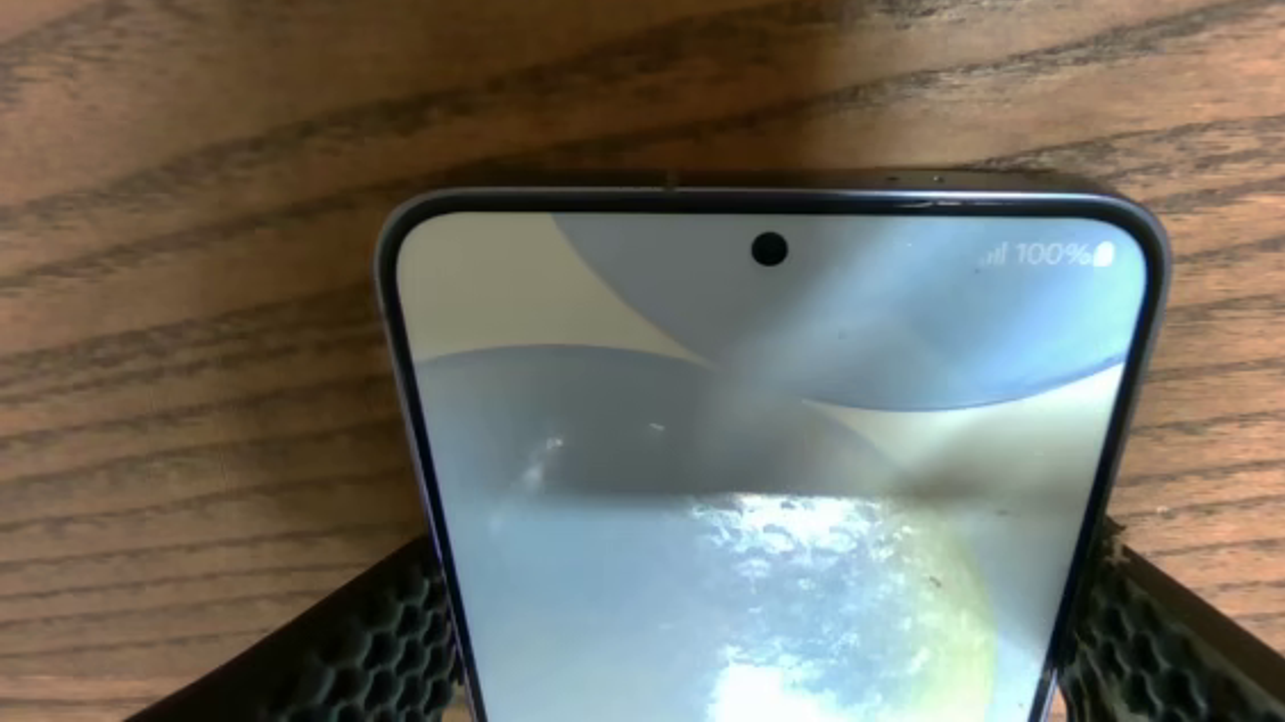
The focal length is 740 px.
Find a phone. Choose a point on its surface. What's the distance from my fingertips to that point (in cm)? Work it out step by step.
Where the fingertips would meet: at (723, 576), depth ≈ 9.5 cm
Phone: at (766, 395), depth ≈ 7.9 cm
Forward = object depth - fingertip depth = 7.9 - 9.5 = -1.6 cm
Right of the fingertips ≈ 0.5 cm
Down from the fingertips ≈ -2.5 cm
Total distance = √(forward² + right² + down²) = √((-1.6)² + 0.5² + (-2.5)²) = 3.0 cm
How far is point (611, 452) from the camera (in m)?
0.083
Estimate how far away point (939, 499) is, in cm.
8.4
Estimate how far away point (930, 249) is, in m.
0.071
